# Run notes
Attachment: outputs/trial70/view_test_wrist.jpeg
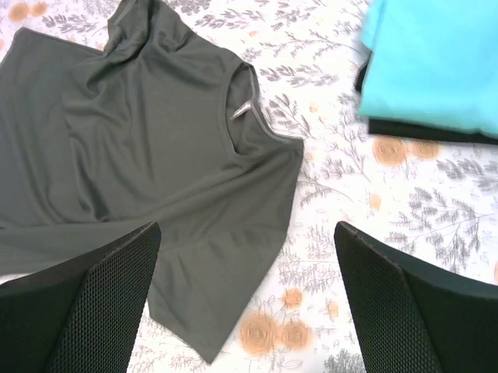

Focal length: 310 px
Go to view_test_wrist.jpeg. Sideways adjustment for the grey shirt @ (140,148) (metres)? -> left: 0.150 meters
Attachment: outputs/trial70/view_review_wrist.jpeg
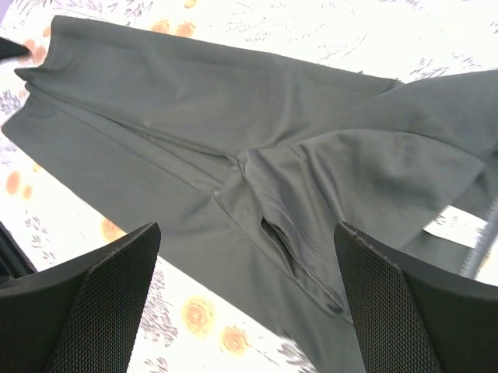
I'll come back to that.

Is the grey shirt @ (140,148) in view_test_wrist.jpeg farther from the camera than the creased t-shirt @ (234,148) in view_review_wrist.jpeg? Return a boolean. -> true
